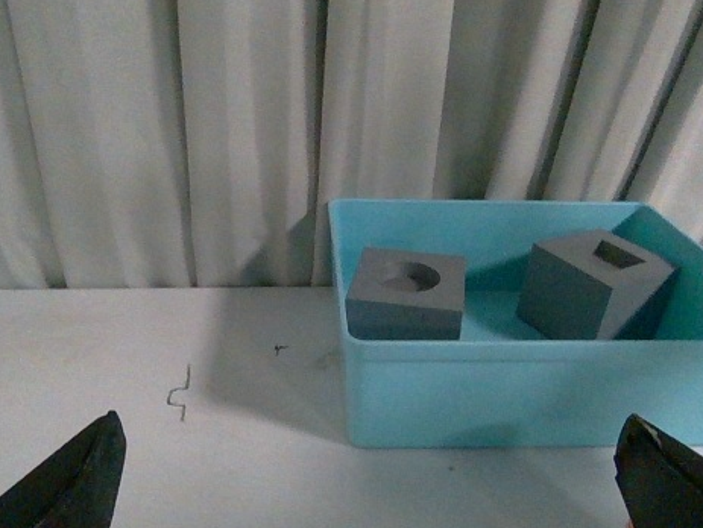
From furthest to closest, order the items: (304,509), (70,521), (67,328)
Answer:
(67,328) > (304,509) > (70,521)

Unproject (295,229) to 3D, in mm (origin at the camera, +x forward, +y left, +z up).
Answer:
(605, 57, 34)

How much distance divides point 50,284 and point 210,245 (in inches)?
7.10

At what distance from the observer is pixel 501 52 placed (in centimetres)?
55.1

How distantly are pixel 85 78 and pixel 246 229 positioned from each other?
19.7 centimetres

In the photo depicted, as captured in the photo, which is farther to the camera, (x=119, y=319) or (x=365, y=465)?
(x=119, y=319)

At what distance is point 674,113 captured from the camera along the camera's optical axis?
0.587 metres

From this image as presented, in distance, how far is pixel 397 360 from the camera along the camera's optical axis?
39.2 cm

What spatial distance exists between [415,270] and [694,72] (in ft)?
1.030

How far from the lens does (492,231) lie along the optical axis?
61.5 cm

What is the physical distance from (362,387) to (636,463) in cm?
31.4

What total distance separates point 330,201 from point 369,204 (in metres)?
0.038

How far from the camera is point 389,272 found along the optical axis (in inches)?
19.30

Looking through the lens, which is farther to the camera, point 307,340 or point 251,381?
point 307,340

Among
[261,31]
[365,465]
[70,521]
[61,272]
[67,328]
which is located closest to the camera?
[70,521]

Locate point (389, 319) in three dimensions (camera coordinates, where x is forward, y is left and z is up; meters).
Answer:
(0.458, -0.028, -0.042)

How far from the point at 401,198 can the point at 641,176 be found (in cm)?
24.0

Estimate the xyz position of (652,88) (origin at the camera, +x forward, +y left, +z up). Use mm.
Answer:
(569, -268, 156)

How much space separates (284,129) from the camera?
21.45 inches

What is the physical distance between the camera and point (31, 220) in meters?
0.570

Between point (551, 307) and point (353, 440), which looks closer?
point (353, 440)

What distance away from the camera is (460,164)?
599 mm

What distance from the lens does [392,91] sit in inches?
20.87
